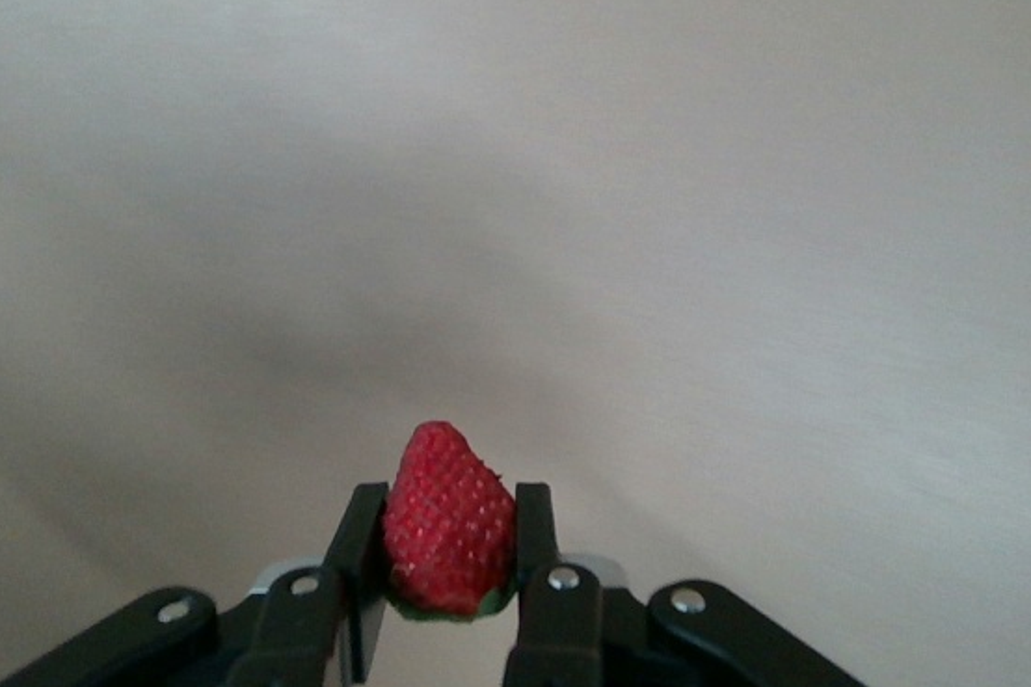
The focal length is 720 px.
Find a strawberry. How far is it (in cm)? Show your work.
Position in the image: (449, 542)
Endpoints: (448, 423), (448, 613)
Size in the image = 613 - 423 = 190 px
Actual size ≈ 3.8 cm
Depth = focal length · actual size / size in the image = 720 · 3.8 / 190 = 14.4 cm
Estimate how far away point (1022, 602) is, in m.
0.229
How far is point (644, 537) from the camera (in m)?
0.244
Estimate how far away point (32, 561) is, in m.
0.273
